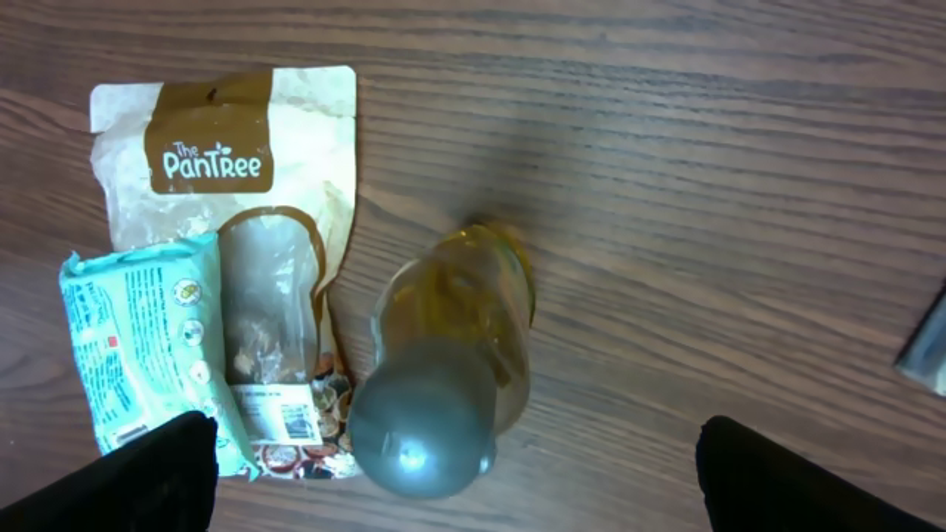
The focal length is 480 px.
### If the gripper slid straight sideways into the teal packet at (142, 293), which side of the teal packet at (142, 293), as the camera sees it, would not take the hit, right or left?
left

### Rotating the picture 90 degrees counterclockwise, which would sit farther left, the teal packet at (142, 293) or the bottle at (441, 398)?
the teal packet

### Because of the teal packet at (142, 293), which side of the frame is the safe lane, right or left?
right

